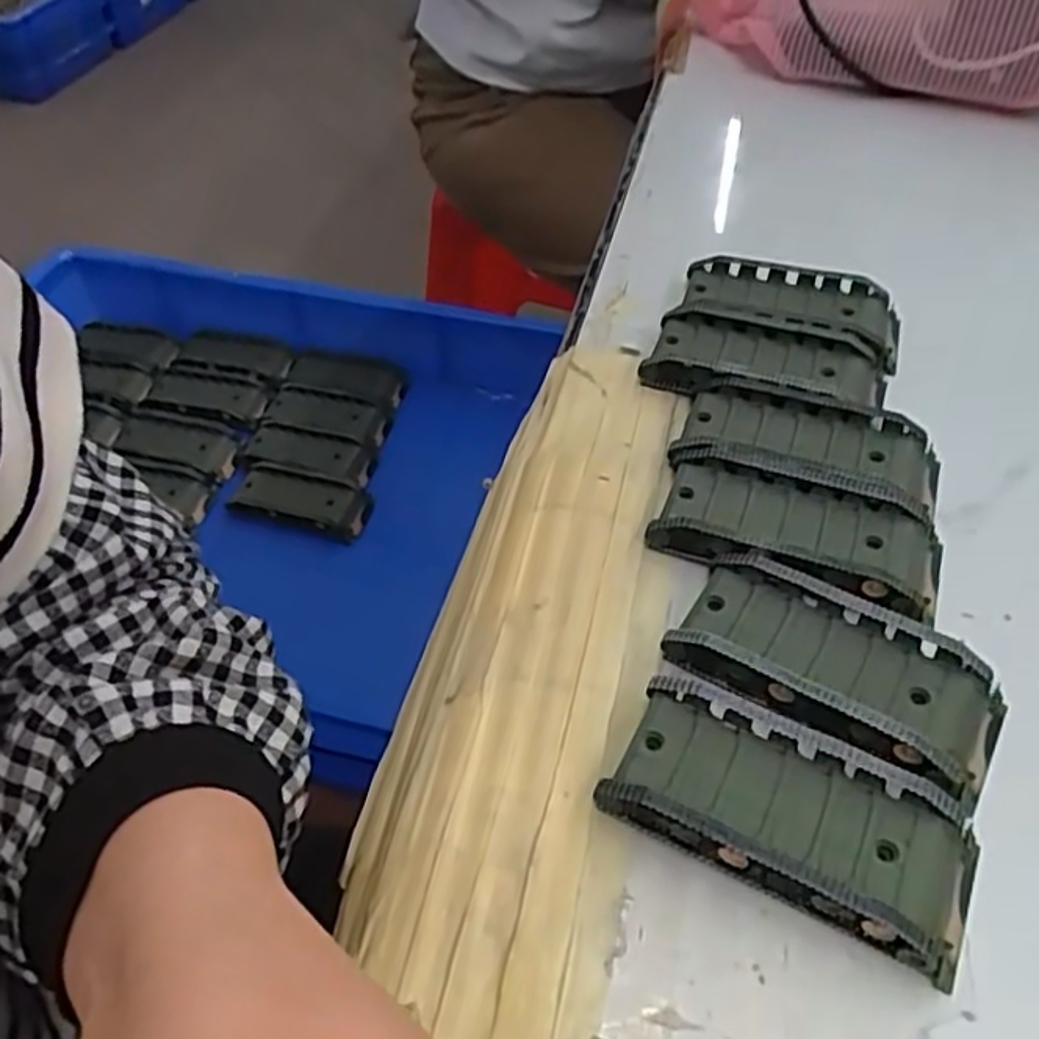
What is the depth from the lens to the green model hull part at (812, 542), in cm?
31.4
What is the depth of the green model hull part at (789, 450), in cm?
34.3
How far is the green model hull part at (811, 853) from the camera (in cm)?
24.5
